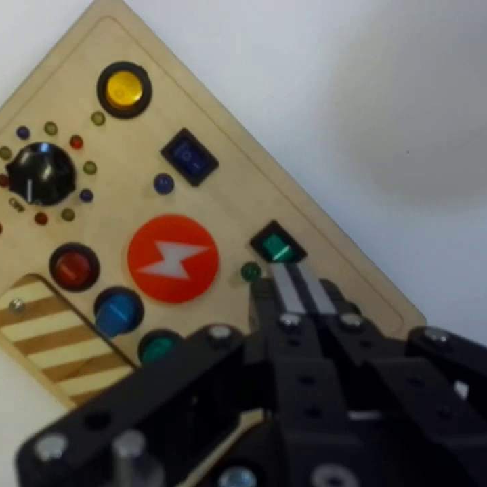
What distance separates the wooden board @ column 250, row 195 from the camera? [inches] A rough figure will do. Don't use digits.
=> Eight inches
The yellow button @ column 124, row 92 less wide than 1 inch? Answer yes or no.
=> Yes
